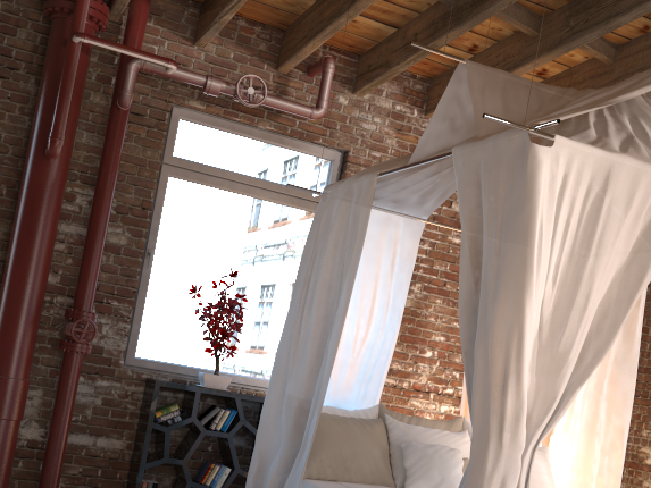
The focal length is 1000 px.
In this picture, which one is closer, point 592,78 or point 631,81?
point 631,81

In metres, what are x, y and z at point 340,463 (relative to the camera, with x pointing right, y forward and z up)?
(0.08, 5.42, -1.20)

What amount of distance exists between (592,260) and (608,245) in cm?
9

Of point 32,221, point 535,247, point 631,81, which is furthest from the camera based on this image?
point 32,221

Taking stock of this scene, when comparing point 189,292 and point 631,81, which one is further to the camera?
point 189,292

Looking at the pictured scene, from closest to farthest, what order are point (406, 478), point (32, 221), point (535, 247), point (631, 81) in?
point (535, 247) < point (631, 81) < point (406, 478) < point (32, 221)

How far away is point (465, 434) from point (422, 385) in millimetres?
1493

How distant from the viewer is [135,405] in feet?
21.9

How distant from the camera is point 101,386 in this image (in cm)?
660

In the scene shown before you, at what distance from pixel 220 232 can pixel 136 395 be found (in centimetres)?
126

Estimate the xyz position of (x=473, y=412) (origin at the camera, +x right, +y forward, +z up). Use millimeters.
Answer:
(569, 3784, -646)

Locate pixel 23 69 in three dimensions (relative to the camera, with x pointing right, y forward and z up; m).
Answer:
(-1.89, 6.58, 1.07)

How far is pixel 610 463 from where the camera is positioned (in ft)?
18.7

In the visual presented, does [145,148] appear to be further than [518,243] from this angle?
Yes

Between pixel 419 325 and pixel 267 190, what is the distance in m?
1.51

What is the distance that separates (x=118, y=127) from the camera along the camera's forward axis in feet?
21.4

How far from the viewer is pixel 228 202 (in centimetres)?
710

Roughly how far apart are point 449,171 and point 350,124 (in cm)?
176

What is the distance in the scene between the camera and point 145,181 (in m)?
6.80

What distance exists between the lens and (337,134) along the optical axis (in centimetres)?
732

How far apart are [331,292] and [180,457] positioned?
1907 millimetres

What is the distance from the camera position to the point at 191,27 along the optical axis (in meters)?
6.99

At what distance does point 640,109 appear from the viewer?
15.0 feet
